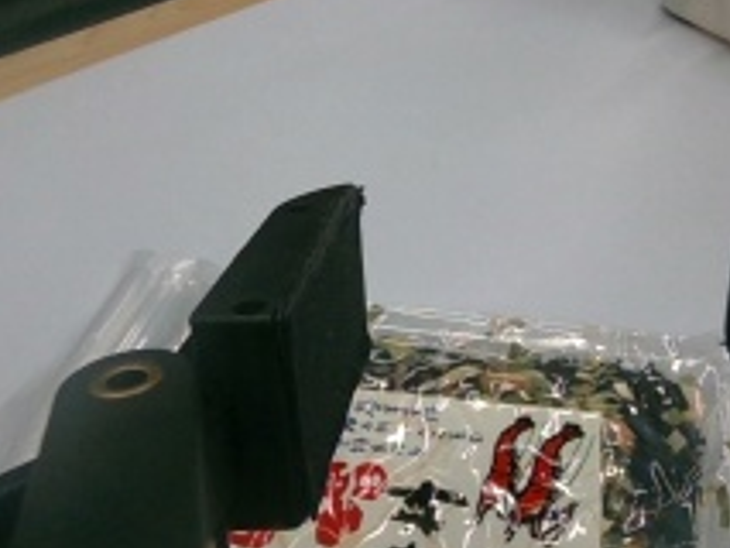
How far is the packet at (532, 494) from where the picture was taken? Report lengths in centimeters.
21.5
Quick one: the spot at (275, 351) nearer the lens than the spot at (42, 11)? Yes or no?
yes
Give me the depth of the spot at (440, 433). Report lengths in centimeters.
23.4
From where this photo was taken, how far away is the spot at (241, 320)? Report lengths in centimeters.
8.0
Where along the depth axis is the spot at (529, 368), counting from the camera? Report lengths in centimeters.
25.0
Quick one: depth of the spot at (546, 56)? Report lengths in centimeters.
39.8
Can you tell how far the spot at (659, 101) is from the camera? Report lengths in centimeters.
36.2
